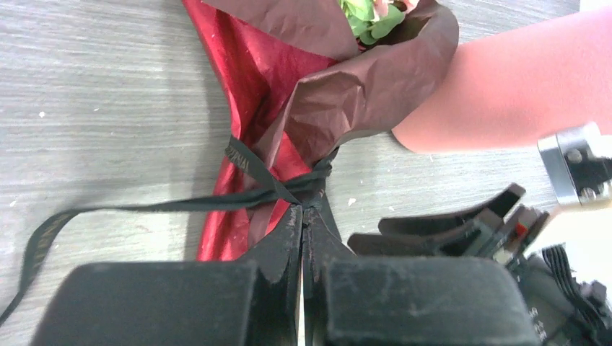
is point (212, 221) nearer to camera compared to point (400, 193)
Yes
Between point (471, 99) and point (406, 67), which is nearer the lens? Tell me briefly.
In the depth comparison of point (406, 67) and point (471, 99), the closer one is point (406, 67).
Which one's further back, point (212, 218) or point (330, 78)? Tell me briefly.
Given point (212, 218) and point (330, 78), the farther one from the lens is point (212, 218).
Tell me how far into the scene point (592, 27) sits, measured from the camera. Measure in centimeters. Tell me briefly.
Point (592, 27) is at a depth of 21.6 centimeters.
